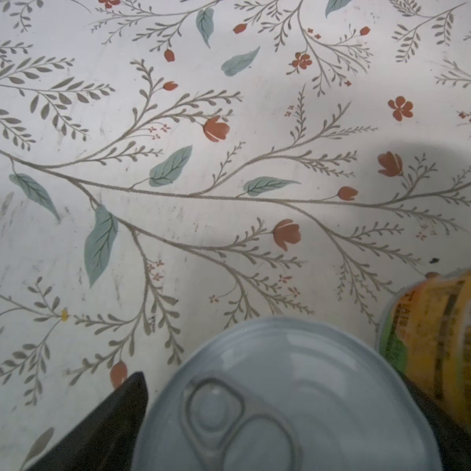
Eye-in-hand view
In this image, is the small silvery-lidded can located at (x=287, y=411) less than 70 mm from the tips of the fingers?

Yes

